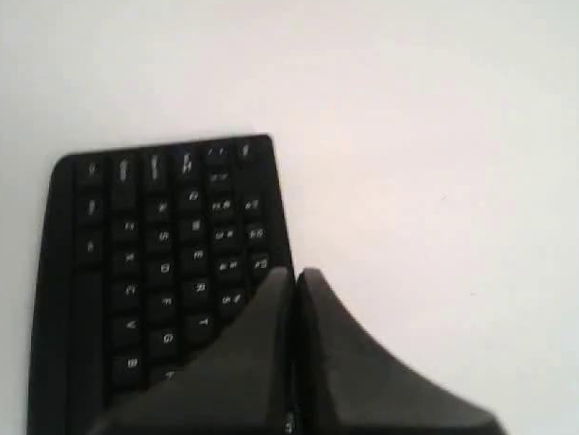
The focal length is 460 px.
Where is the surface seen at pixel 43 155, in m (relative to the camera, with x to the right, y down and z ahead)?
(-0.162, -0.041, 0.307)

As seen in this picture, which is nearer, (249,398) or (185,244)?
(249,398)

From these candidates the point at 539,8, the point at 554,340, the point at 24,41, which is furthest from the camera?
the point at 539,8

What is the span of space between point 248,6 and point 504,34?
0.223 meters

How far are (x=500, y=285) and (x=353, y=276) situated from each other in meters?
0.101

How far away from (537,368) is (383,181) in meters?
0.153

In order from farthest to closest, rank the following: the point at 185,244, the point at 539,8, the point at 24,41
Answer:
the point at 539,8 > the point at 24,41 > the point at 185,244

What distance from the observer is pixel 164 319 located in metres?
0.259

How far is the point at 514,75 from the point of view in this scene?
387 mm

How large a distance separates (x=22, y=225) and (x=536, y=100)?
0.390 m

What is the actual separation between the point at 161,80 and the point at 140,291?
0.162 meters

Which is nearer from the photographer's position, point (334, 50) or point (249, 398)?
point (249, 398)

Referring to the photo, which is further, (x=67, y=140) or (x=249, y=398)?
(x=67, y=140)

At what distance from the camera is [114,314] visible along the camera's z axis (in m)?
0.259

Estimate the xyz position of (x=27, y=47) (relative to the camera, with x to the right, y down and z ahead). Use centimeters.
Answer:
(-19.1, -12.4, 33.6)

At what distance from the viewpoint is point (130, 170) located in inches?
11.38

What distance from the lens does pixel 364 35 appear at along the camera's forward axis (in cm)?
38.3

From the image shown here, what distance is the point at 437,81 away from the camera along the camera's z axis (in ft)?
1.228

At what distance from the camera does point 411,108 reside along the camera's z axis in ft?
1.186

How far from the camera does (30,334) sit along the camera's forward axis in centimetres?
26.6

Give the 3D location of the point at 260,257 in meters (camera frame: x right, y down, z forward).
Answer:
(-0.017, 0.023, 0.276)

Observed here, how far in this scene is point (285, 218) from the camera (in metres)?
0.291

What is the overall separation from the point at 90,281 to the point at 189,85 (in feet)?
0.525
